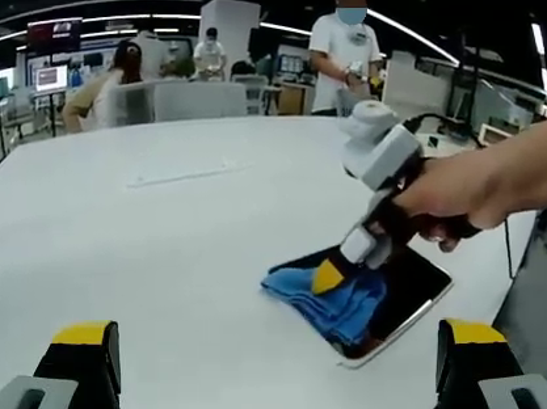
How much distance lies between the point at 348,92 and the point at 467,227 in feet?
5.124

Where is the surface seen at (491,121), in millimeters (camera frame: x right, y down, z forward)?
(1096, -434, 1039)

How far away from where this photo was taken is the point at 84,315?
0.818ft

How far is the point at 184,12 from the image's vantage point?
14.061 ft

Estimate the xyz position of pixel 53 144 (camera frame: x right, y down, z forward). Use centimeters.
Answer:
(-90.1, -25.6, 85.7)

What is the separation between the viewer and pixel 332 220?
48.5 centimetres

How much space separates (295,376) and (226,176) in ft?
1.610

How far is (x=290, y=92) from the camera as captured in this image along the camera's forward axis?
402.8 cm

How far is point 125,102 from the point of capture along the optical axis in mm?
1126

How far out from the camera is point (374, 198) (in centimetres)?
23.4

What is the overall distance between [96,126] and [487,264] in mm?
1730

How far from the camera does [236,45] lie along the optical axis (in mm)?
4375

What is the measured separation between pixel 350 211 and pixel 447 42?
570.3 cm

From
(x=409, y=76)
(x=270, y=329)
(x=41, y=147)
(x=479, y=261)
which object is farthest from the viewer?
(x=409, y=76)

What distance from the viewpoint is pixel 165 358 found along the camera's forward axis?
22.4 cm

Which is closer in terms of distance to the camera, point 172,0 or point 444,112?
point 444,112

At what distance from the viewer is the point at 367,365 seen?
232 millimetres

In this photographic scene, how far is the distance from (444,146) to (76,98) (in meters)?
2.070

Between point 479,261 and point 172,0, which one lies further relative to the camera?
point 172,0

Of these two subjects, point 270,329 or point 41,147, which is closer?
point 270,329

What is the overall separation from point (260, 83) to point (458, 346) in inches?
125.85

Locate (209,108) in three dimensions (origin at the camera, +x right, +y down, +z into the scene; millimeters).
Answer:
(-297, -449, 1217)

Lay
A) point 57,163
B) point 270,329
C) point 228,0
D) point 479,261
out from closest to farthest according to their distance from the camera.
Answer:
point 270,329 < point 479,261 < point 57,163 < point 228,0
